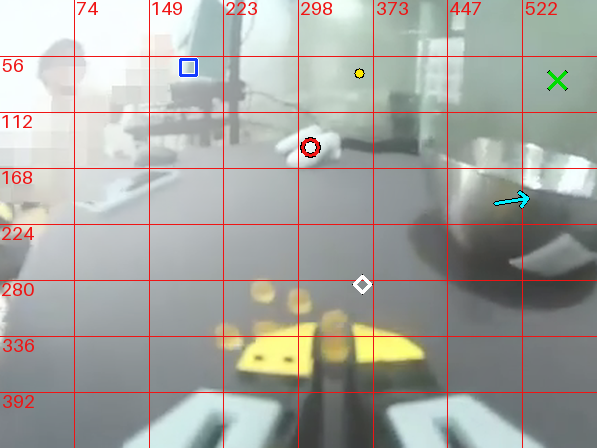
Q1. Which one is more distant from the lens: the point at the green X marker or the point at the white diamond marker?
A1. The point at the green X marker

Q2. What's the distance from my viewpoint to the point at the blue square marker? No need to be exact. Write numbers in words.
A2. Sixty-four centimetres

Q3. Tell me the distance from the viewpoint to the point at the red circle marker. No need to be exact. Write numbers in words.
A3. Forty-nine centimetres

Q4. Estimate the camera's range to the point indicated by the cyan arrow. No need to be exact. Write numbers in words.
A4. Twelve centimetres

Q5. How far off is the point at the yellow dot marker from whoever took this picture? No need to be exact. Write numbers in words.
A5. Seventy-five centimetres

